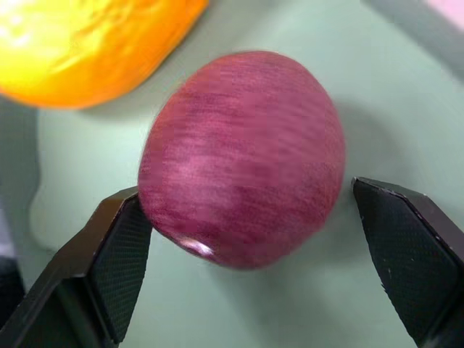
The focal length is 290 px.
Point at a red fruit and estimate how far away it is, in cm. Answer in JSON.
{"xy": [243, 155], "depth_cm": 6.3}
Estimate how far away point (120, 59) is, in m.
0.104
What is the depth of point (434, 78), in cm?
10.3
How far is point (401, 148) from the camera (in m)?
0.101
